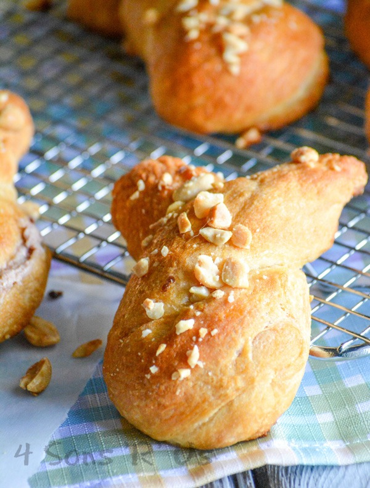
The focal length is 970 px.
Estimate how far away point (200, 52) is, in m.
0.429
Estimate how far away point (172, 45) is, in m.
0.437
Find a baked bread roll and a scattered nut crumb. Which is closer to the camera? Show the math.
Baked bread roll: pixel (219, 293), depth ≈ 29.1 cm
Scattered nut crumb: pixel (193, 187), depth ≈ 32.9 cm
Depths: 29.1 < 32.9
Closer: baked bread roll
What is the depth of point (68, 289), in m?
0.362
